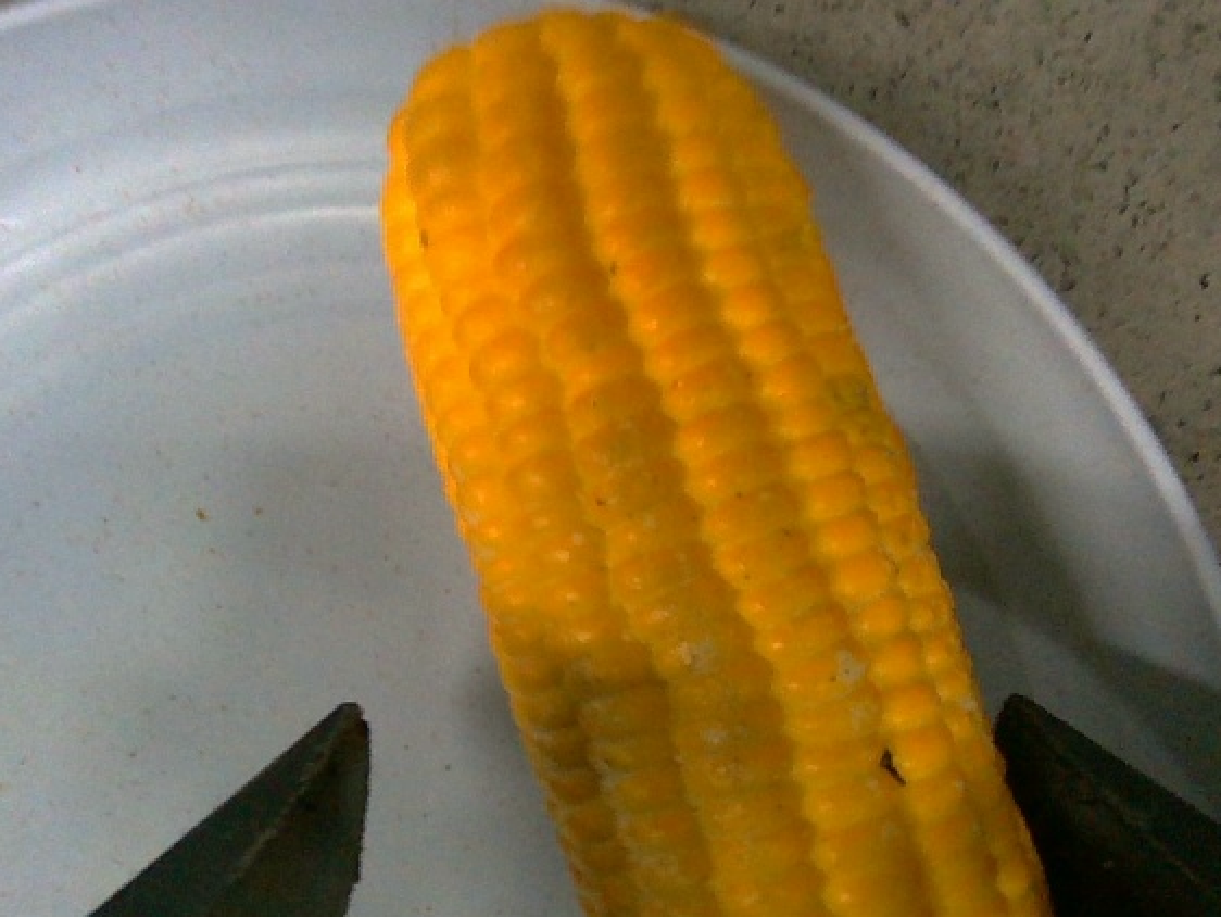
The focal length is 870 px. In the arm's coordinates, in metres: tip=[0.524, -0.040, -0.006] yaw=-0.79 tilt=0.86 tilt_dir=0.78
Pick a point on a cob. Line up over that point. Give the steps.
Cob: pixel (715, 629)
Going straight down, the gripper lands at: (676, 723)
Error right in the picture ≈ 0.001 m
Error up in the picture ≈ 0.005 m
Picture right, in the arm's axes = (cos(yaw), sin(yaw)) = (cos(-0.79), sin(-0.79)) = (0.704, -0.710)
Picture up, in the arm's axes = (-sin(yaw), cos(yaw)) = (0.710, 0.704)
Move = error right × picture right + error up × picture up = 0.001 × (0.704, -0.710) + 0.005 × (0.710, 0.704) = (0.004, 0.003) m
Goal = tip + move = (0.524, -0.040) + (0.004, 0.003) = (0.528, -0.037) m
Length of the move = √(0.004² + 0.003²) = 0.005 m
Lined up before moving (within 0.02 m)? 0.005 < 0.02, so yes
